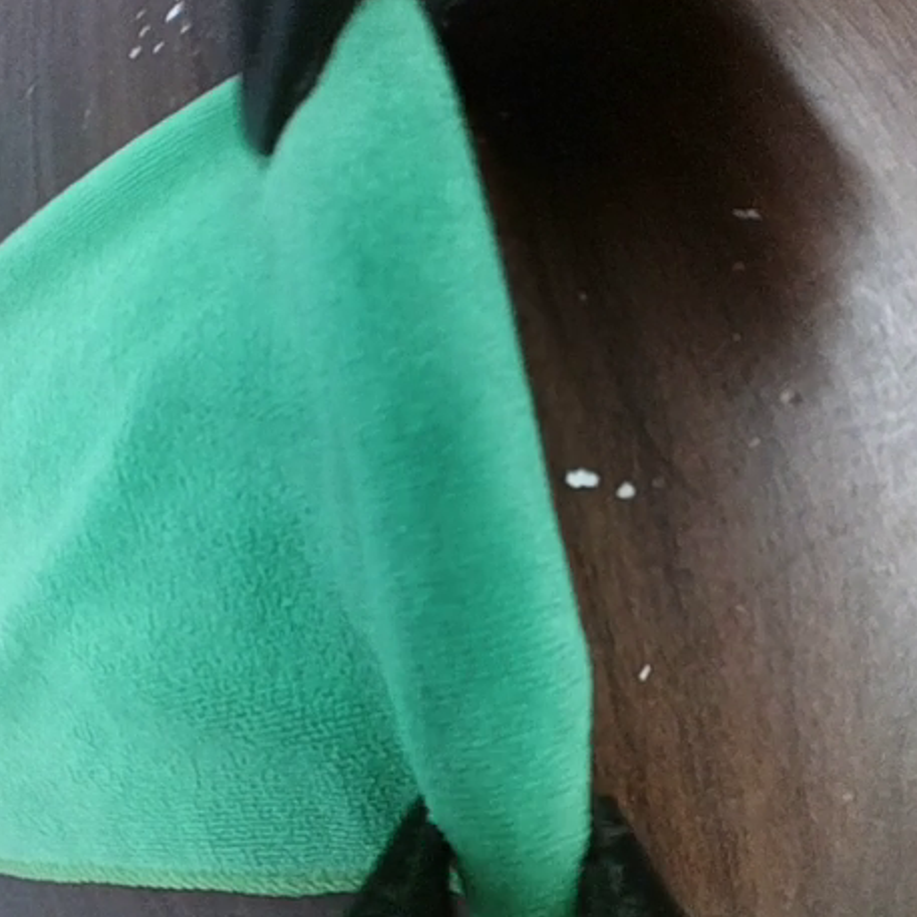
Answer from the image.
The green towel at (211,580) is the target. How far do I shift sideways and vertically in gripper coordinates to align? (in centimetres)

5.1 left, 2.7 up

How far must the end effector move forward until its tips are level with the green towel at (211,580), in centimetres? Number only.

2.6

